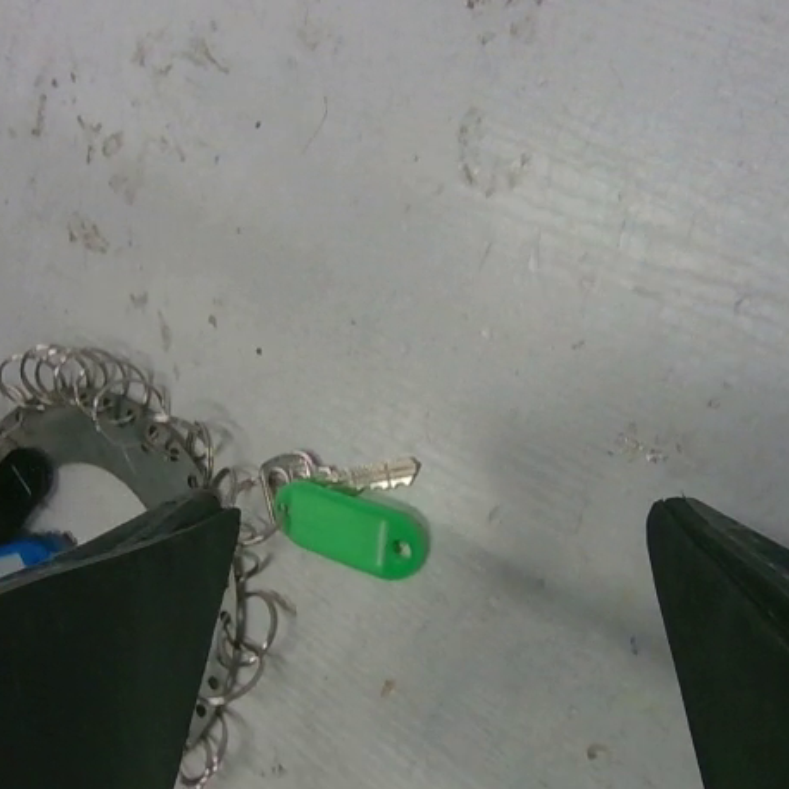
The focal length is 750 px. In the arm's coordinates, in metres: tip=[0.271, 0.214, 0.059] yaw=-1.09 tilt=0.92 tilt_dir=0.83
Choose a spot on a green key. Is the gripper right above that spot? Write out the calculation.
Green key: pixel (343, 526)
Going straight down, the gripper lands at: (526, 474)
Error right in the picture ≈ -0.054 m
Error up in the picture ≈ -0.016 m
Picture right, in the arm's axes = (cos(yaw), sin(yaw)) = (cos(-1.09), sin(-1.09)) = (0.462, -0.887)
Picture up, in the arm's axes = (-sin(yaw), cos(yaw)) = (0.887, 0.462)
Move = error right × picture right + error up × picture up = -0.054 × (0.462, -0.887) + (-0.016) × (0.887, 0.462) = (-0.039, 0.041) m
New position = tip + move = (0.271, 0.214) + (-0.039, 0.041) = (0.232, 0.255) m
Distance to move = √((-0.039)² + 0.041²) = 0.057 m
Lined up (within 0.02 m)? 0.057 ≥ 0.02, so no
